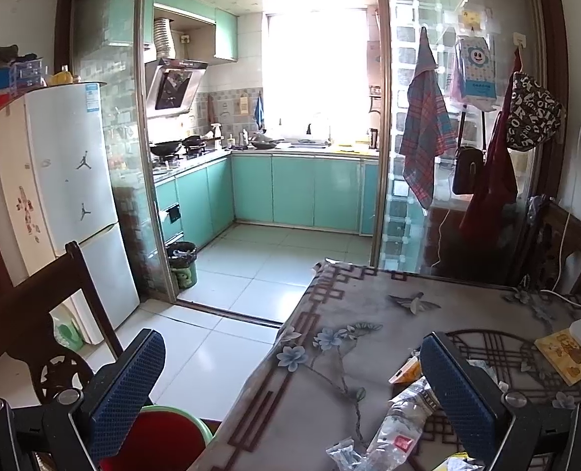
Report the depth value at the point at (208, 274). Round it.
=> 2.3 metres.
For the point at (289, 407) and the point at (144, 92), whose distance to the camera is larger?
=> The point at (144, 92).
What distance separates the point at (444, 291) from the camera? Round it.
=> 0.7 metres.
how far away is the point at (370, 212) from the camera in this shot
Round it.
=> 2.7 metres.
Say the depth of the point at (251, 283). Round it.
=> 2.2 metres.
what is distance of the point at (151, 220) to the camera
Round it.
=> 1.7 metres.
